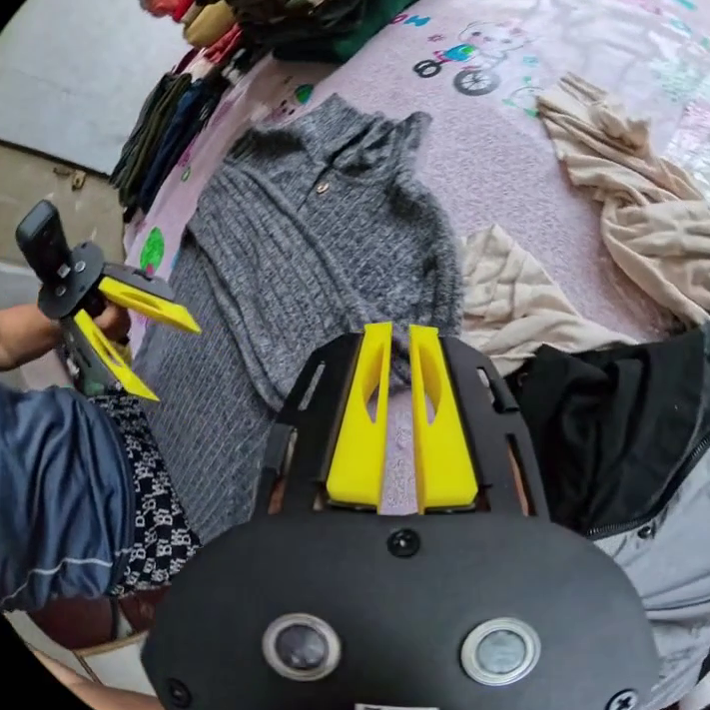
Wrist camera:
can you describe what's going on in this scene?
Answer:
clothes are spread out and stacked on a bed with a pink patterned sheet, with a gray sweater in the middle and beige and black garments to the right. a person on the left is holding a black gripper with yellow fingers, and another gripper like it is in the foreground.
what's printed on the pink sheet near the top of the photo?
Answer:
it has a cartoon animal character with a bike or scooter on it.
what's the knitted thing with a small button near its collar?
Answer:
it's a gray sweater.
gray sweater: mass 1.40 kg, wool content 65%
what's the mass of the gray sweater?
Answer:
1.40 kg
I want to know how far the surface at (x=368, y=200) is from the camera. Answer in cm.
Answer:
~35.4 cm.
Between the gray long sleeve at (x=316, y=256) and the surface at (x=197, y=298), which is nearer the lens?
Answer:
The gray long sleeve at (x=316, y=256).
